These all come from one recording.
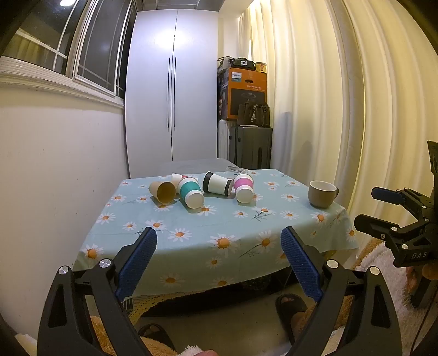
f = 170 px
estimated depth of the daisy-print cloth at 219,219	0.44m
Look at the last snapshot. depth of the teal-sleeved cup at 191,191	0.48m
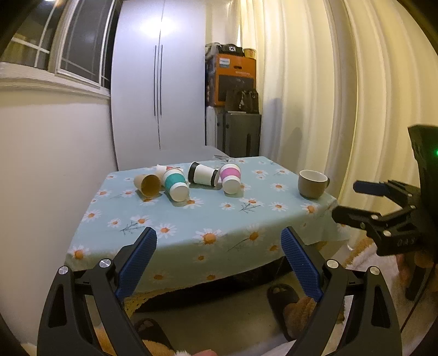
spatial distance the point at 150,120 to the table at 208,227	1.56m
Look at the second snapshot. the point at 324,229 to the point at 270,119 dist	1.07m
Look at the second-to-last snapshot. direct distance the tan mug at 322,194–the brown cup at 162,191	0.50m
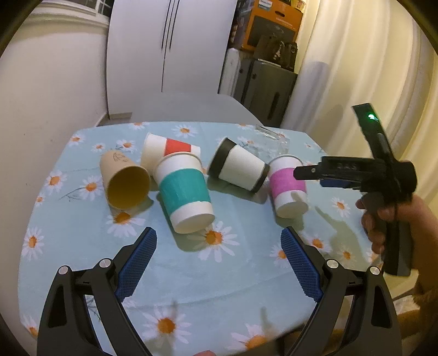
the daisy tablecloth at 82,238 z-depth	0.17m
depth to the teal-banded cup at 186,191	0.20m
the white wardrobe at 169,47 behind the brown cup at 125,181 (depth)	0.76m
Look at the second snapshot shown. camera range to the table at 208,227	0.37m
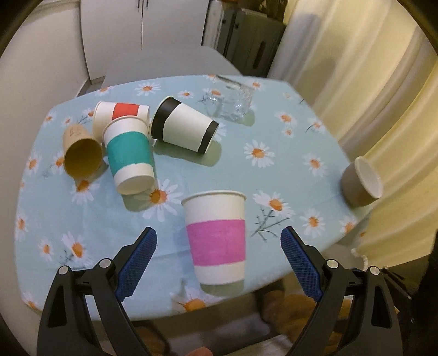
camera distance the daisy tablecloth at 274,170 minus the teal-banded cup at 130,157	0.10m
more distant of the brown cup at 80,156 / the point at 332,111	the point at 332,111
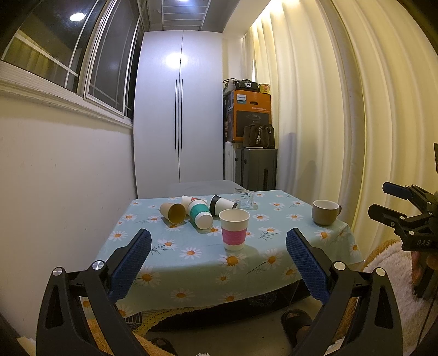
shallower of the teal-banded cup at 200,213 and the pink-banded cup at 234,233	the pink-banded cup
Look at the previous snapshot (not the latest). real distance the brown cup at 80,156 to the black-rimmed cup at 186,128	0.17m
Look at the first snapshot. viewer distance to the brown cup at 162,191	0.51m
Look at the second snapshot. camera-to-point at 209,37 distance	1.46m
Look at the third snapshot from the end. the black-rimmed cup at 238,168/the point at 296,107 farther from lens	the point at 296,107
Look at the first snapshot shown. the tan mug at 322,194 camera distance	0.46m
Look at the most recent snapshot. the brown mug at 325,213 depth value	0.47m
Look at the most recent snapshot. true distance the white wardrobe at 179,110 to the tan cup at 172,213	1.47m
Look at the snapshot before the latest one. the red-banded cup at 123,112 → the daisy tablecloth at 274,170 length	0.27m
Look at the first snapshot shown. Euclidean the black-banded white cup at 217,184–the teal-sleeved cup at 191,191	0.11m
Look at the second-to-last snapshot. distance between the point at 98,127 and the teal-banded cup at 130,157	0.09m
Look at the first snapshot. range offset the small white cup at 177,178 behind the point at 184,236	0.18m
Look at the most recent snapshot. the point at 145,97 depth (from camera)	1.55m
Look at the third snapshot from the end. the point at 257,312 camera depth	0.15m
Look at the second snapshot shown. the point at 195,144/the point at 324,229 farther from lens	the point at 195,144
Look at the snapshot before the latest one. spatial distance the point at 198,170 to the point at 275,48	1.11m
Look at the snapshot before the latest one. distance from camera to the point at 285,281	0.52m
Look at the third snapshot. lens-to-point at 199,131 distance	0.42m
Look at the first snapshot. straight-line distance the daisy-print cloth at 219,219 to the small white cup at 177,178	0.21m
